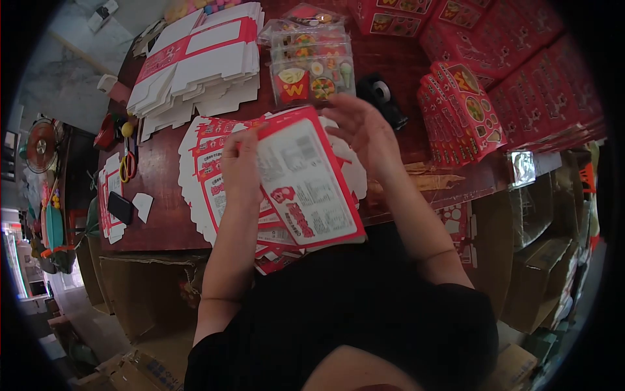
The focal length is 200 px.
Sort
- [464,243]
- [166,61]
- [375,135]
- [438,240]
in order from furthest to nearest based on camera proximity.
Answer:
[464,243]
[166,61]
[438,240]
[375,135]

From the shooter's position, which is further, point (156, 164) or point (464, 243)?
point (464, 243)

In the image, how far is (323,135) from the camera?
0.25 meters

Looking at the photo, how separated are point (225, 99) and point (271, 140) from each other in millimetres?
334

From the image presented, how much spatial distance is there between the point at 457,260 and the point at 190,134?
0.65 meters

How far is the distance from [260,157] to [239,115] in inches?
10.76

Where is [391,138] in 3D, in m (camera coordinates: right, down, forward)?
(0.116, -0.074, 0.255)

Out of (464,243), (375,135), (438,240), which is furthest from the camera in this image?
(464,243)

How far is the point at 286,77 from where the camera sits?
0.42 m

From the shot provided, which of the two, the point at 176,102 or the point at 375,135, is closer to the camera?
the point at 375,135

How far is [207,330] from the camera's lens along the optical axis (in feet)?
0.68

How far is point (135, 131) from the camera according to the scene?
0.49m

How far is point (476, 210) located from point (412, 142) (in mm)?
683

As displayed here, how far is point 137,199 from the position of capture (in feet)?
1.54

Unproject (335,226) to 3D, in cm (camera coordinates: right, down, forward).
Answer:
(4.4, 5.6, 30.6)

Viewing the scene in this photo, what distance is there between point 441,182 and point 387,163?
29.1cm

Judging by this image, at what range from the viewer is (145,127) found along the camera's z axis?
48.8 centimetres

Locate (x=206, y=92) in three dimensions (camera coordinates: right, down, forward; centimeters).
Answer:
(-29.6, -28.8, 47.9)

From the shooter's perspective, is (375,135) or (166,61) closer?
(375,135)

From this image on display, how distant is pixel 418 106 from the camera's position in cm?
44.7

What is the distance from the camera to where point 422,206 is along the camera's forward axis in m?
0.29

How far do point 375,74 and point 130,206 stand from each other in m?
0.81

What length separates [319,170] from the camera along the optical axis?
27.0 centimetres
